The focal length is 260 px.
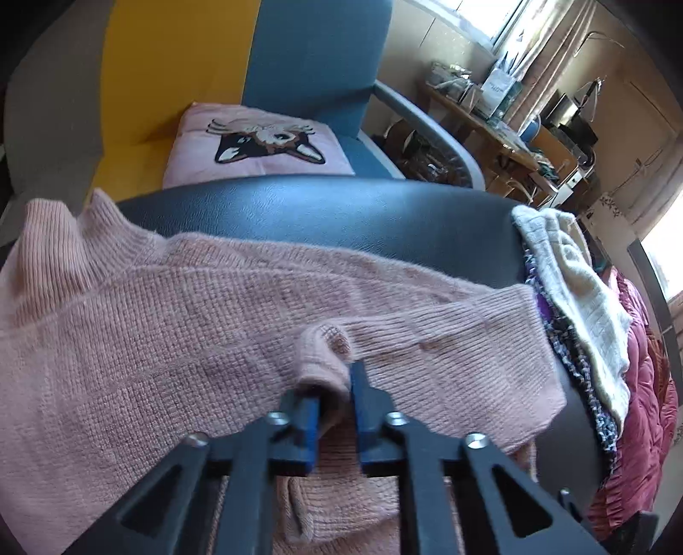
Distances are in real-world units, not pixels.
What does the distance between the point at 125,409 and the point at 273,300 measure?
107 millimetres

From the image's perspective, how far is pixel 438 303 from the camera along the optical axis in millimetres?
185

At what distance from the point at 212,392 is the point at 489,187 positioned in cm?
122.4

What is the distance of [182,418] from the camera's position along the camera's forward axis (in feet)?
0.34

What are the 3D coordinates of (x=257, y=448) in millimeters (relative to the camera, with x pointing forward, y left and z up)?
(63, 22, -43)

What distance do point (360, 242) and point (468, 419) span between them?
16.1 centimetres

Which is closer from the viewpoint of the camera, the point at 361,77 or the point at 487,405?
the point at 487,405

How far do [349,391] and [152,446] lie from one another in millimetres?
103

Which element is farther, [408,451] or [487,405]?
[487,405]

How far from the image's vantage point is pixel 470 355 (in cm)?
16.6

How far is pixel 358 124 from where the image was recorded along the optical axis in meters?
0.69

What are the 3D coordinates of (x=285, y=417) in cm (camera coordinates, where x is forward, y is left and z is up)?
(8.0, 1.6, -4.0)

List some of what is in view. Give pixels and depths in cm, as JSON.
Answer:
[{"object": "pink cushion", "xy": [260, 144], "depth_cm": 46.2}, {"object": "black padded table", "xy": [350, 213], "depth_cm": 23.4}, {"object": "cluttered wooden shelf", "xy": [490, 111], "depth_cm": 75.1}]

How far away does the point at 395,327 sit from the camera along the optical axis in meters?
0.16

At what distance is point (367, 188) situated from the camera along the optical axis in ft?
0.86

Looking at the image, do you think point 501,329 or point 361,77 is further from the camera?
point 361,77

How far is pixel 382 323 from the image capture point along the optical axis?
0.15 m

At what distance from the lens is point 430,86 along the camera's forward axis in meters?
0.80
